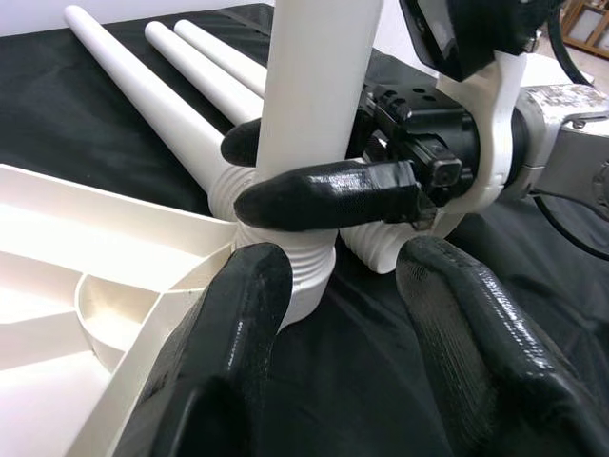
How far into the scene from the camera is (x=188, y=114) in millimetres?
267

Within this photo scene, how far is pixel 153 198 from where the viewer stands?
0.855ft

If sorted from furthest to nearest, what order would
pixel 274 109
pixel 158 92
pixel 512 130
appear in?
pixel 158 92 → pixel 512 130 → pixel 274 109

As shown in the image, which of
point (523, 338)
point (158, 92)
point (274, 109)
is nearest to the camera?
point (523, 338)

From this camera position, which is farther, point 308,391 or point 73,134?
point 73,134

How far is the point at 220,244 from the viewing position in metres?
0.207

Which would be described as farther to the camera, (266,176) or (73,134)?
(73,134)

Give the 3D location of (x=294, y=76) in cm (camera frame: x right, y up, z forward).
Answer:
(-0.4, 4.9, 12.3)

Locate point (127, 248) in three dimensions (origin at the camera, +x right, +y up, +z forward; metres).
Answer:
(-0.099, -0.010, 0.213)

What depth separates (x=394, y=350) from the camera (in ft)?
0.675

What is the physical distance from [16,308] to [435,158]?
20.3 cm

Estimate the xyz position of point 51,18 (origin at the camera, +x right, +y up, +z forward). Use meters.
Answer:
(-0.285, 0.235, 0.429)

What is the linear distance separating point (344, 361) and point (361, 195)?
10.0cm

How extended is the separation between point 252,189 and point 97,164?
19.2 cm

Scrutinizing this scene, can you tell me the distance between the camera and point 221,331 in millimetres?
61

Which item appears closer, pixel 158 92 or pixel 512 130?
pixel 512 130

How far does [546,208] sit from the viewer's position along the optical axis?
272mm

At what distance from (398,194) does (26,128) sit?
0.303 m

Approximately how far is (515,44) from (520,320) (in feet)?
0.375

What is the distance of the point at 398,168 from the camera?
0.456 feet

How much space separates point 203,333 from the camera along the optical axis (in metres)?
0.062

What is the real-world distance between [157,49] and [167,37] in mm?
26

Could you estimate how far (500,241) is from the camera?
292mm
